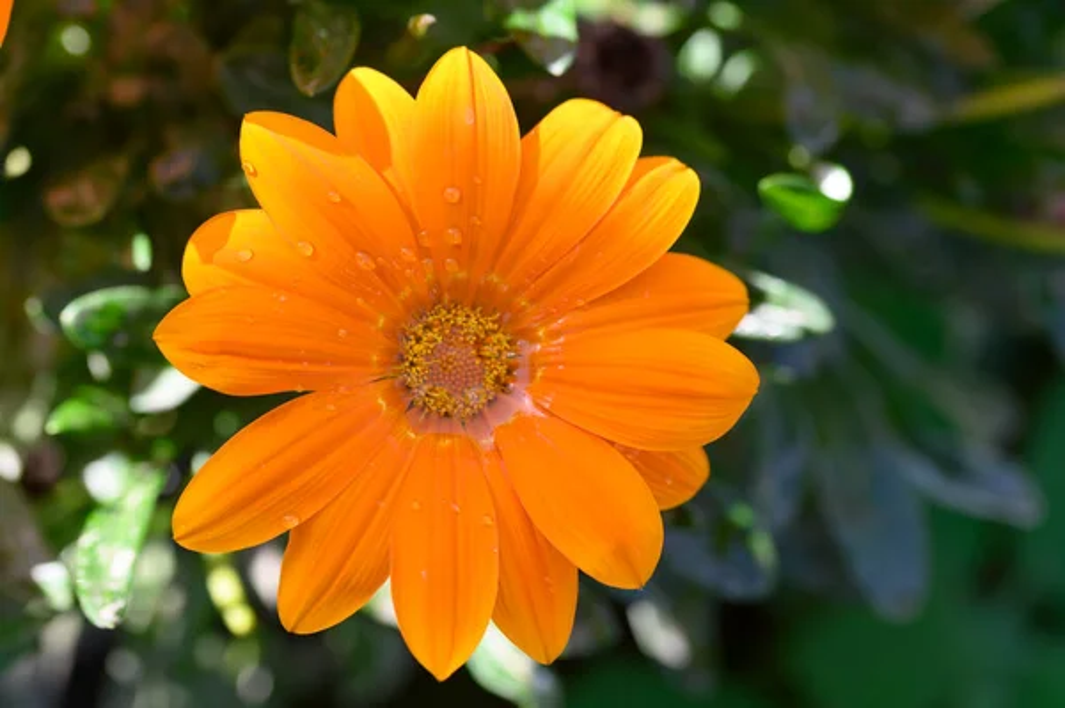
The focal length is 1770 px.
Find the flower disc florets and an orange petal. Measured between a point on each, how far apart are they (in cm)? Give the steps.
Flower disc florets: pixel (455, 361), depth ≈ 23.5 cm
Orange petal: pixel (464, 165), depth ≈ 21.2 cm
Gap across the image ≈ 2.4 cm
Depth gap = 23.5 - 21.2 = 2.3 cm
Distance = √(gap across the image² + depth gap²) = √(2.4² + 2.3²) = 3.3 cm
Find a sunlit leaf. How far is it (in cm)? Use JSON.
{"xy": [114, 549], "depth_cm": 24.1}
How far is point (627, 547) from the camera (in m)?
0.214
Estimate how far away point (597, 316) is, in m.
0.222
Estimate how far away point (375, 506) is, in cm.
21.7
